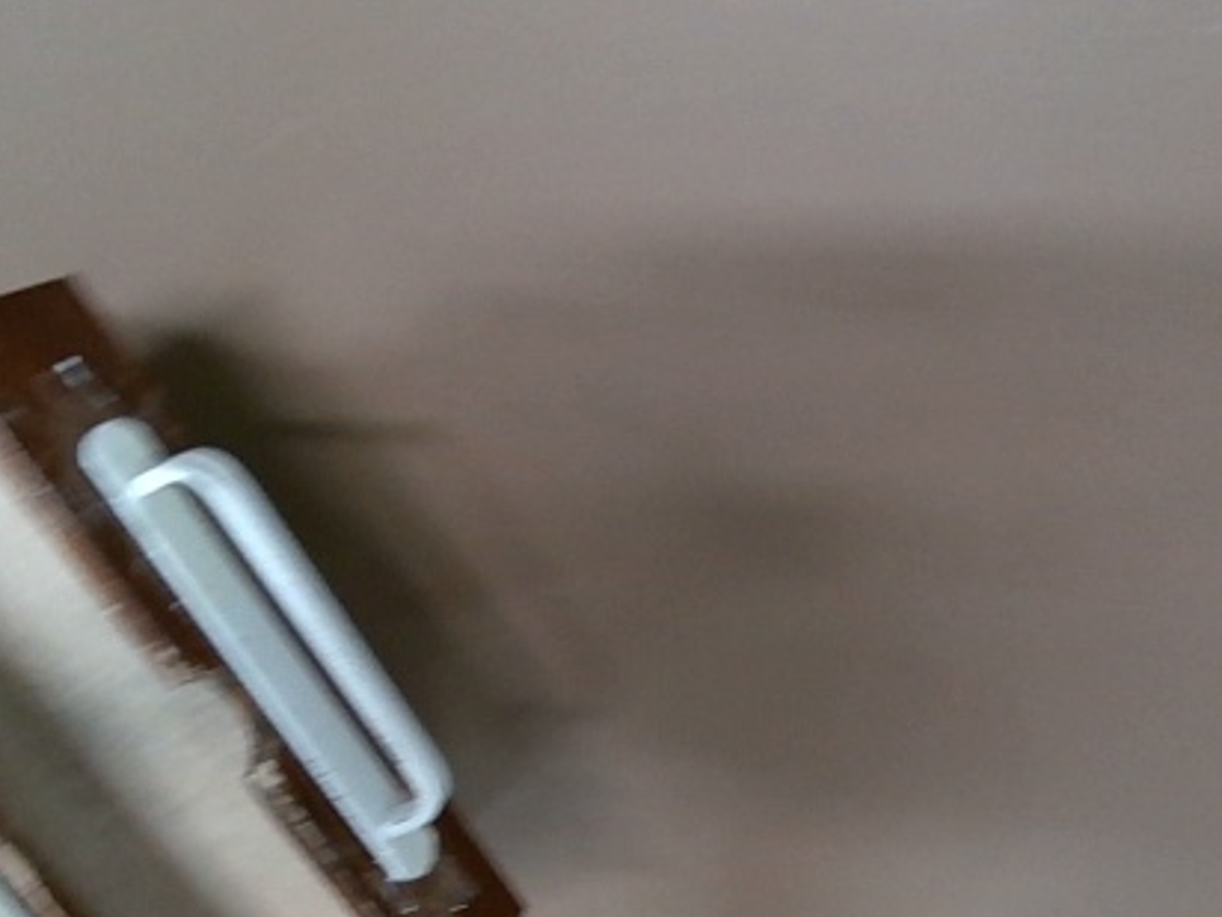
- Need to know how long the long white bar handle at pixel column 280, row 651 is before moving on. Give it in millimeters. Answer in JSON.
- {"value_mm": 203}
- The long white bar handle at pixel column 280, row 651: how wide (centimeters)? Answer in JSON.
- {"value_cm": 4.3}
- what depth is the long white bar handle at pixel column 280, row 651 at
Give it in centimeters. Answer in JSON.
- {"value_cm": 42.1}
